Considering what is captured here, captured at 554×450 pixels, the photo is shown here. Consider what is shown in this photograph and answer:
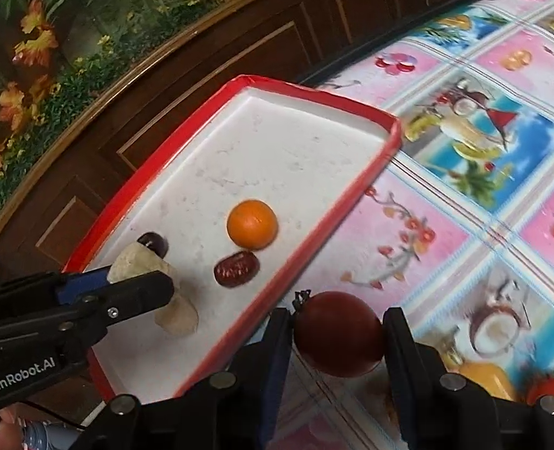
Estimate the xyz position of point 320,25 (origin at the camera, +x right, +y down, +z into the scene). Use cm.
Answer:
(12.2, -68.7, 100.7)

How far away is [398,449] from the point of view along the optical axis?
14.5 centimetres

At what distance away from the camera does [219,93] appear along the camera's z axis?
0.344m

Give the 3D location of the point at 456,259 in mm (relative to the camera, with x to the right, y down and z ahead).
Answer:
(112, 22, 190)

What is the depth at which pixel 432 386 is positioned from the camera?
7.1 cm

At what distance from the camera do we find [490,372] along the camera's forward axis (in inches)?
5.73

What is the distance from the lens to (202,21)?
824 millimetres

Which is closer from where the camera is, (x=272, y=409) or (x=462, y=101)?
(x=272, y=409)

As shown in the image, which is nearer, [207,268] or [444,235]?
[444,235]

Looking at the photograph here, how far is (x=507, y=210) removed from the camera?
0.190 metres

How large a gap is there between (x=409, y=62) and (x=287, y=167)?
0.592 ft

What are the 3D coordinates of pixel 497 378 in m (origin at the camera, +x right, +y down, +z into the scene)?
(0.118, 0.086, 0.142)

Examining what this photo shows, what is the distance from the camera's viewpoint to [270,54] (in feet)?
3.250

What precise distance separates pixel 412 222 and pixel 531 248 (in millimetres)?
85

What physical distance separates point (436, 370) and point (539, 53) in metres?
0.383

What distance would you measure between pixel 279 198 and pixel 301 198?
18mm

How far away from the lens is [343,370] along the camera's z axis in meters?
0.104

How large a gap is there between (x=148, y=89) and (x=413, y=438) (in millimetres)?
995

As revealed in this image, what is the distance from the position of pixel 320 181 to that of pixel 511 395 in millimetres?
203

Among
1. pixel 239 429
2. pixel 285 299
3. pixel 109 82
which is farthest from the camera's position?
pixel 109 82

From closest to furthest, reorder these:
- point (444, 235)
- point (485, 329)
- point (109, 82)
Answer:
point (485, 329), point (444, 235), point (109, 82)

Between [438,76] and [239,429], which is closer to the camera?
[239,429]

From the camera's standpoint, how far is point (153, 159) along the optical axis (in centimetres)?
32.7
